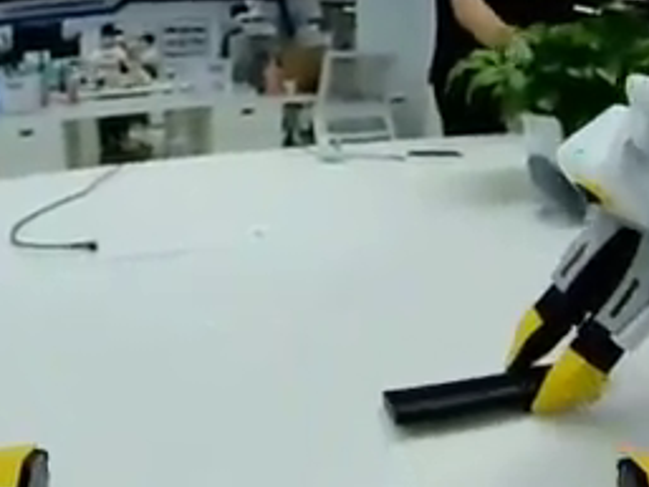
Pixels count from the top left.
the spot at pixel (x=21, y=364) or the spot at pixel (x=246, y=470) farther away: The spot at pixel (x=21, y=364)
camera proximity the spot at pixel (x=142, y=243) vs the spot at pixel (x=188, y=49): The spot at pixel (x=142, y=243)
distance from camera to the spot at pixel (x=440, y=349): 390 mm
